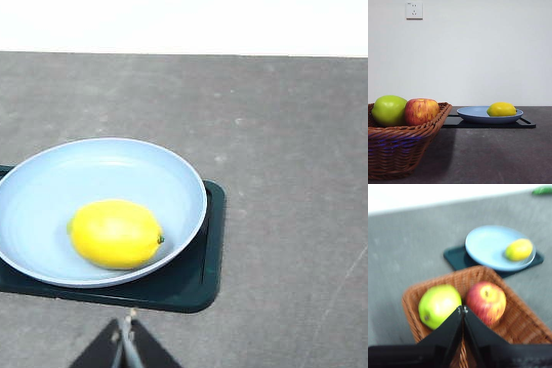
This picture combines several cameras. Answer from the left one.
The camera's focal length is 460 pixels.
How wide do my fingers need to spread to hold the lemon at x=116, y=234? Tell me briefly.
Answer: It measures about 7.3cm.
